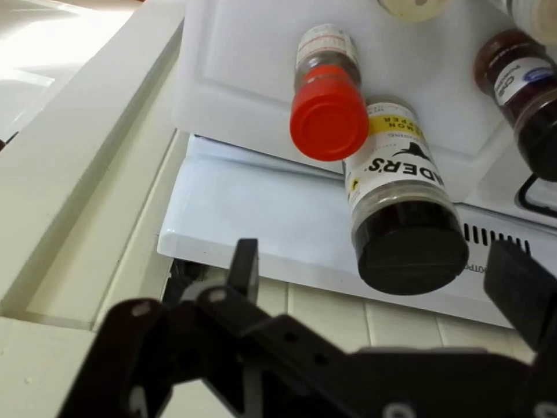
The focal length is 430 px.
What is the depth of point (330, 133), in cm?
23.7
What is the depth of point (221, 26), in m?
0.31
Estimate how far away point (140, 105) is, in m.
0.63
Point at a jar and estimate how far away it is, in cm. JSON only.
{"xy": [407, 235], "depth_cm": 23.8}
